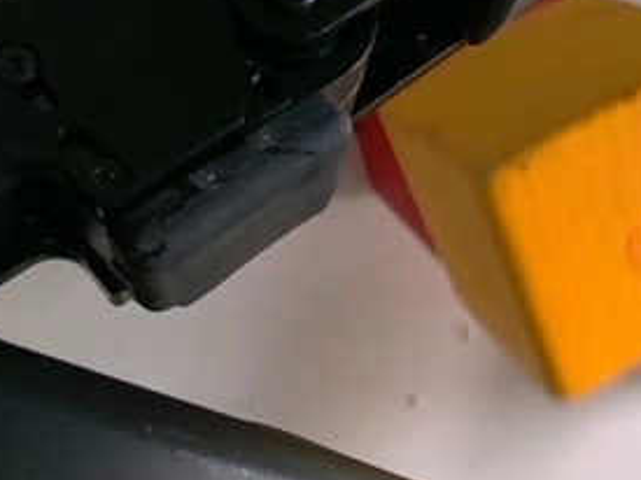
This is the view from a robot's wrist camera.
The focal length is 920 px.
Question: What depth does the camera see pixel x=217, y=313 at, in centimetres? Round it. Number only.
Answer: 24

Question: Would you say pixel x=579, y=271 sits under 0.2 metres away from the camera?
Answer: yep

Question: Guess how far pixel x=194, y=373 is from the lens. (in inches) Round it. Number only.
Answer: 10

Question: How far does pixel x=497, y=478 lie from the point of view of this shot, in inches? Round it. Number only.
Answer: 11

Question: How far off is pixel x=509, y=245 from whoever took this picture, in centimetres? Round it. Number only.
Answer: 14

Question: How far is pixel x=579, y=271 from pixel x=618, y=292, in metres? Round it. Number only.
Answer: 0.01

